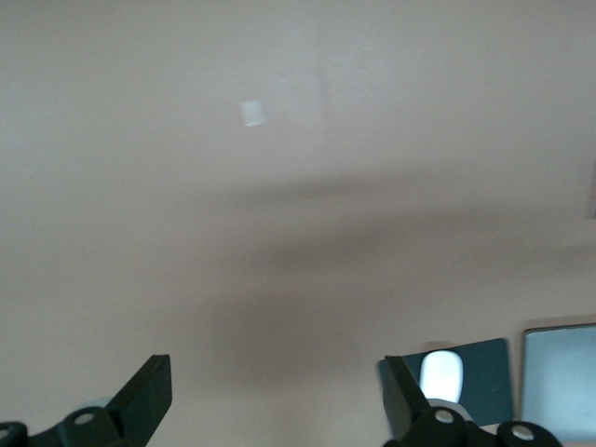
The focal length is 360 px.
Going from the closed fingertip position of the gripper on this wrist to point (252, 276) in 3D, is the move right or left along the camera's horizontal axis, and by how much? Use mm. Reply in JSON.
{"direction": "left", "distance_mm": 61}

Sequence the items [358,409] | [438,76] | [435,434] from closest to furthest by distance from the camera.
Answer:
[435,434], [438,76], [358,409]

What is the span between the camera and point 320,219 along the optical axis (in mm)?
510

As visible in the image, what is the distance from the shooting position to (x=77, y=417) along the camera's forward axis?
10.4 centimetres

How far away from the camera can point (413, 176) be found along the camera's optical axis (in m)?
0.489

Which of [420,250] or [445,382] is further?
[445,382]

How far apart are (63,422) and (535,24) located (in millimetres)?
569

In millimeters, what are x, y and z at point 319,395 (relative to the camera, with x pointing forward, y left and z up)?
(591, -31, -276)

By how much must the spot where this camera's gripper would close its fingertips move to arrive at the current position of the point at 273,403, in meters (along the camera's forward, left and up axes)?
(0.435, 0.036, -0.232)

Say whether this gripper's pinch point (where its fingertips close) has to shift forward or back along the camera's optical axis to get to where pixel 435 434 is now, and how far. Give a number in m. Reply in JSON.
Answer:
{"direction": "back", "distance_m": 0.068}

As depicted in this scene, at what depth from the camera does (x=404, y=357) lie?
564 mm

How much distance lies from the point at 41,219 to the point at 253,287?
1.071ft

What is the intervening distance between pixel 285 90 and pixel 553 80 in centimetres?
33.8

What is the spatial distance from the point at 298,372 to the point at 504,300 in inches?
13.16

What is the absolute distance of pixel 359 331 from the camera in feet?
1.823

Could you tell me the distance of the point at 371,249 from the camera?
0.519 meters

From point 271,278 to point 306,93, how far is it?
0.868 ft

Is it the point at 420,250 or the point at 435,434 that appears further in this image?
the point at 420,250

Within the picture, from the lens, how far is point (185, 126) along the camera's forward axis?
0.482 m

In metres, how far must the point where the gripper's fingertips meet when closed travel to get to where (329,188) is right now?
0.357

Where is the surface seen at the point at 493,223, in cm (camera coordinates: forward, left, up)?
(50.2, -26.9, 0.6)

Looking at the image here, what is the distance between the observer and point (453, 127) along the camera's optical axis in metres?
0.470

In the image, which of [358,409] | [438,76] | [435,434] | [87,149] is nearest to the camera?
[435,434]

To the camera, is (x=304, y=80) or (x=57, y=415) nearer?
(x=304, y=80)

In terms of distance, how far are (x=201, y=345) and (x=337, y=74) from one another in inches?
17.65

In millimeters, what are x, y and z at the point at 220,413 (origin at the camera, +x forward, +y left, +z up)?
(608, 137, -315)

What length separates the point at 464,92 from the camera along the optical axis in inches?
18.01
